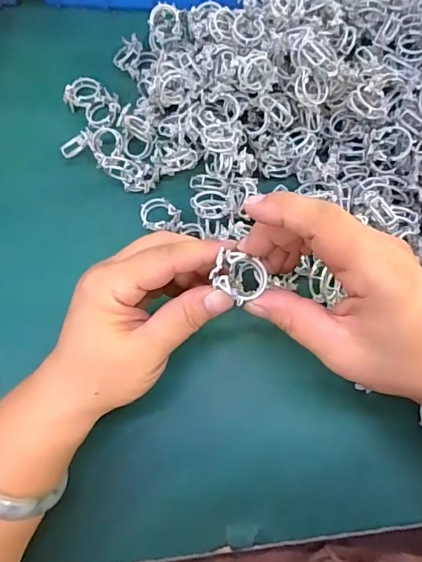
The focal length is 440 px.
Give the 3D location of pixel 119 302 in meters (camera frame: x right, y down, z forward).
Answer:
(-0.046, 0.010, 0.233)

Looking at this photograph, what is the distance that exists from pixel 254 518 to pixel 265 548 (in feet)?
0.06

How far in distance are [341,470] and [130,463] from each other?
13.4 centimetres

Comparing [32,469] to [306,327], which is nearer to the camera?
[306,327]

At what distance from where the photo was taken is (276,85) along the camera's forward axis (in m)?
0.32

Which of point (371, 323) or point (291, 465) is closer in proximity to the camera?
point (371, 323)

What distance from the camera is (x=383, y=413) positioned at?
0.30 meters

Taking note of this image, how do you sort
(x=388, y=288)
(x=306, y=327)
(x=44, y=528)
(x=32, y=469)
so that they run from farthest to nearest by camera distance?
1. (x=44, y=528)
2. (x=32, y=469)
3. (x=306, y=327)
4. (x=388, y=288)

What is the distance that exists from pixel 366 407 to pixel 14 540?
21.9cm

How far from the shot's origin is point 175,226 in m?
0.33

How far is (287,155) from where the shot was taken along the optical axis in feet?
1.07

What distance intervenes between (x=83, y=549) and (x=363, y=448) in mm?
180

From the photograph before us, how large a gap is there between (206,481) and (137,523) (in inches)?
1.88

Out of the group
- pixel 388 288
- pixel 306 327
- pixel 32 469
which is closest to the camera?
pixel 388 288

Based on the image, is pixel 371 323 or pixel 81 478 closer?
pixel 371 323

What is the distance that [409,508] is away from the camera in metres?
0.28

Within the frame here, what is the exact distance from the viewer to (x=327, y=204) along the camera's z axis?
0.19 m

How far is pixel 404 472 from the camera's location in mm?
288

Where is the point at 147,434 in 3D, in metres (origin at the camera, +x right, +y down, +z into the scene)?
(-0.040, 0.097, 0.304)

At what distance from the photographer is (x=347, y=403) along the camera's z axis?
30.0 centimetres

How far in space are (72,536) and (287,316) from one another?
7.47 inches

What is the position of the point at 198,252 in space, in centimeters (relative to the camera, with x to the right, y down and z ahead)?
(-0.6, -1.6, 23.5)

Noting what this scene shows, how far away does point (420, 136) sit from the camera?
294 mm
